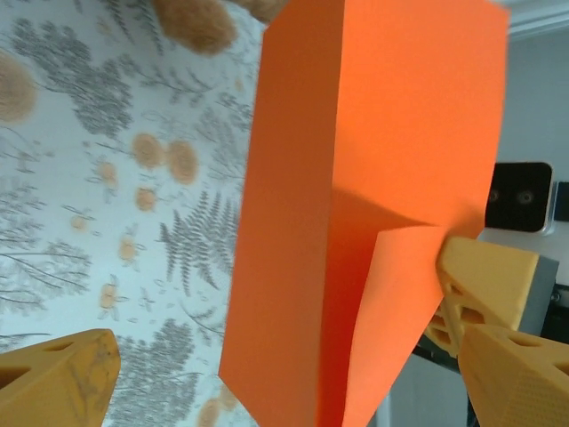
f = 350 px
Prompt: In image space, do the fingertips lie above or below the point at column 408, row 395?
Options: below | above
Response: above

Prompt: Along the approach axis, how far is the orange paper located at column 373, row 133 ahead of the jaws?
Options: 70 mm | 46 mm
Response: 46 mm

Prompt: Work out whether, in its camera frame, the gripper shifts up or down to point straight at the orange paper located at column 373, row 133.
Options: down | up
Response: up

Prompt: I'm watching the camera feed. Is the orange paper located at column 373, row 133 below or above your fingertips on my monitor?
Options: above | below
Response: above

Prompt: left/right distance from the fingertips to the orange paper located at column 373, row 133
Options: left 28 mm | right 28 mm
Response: right 28 mm

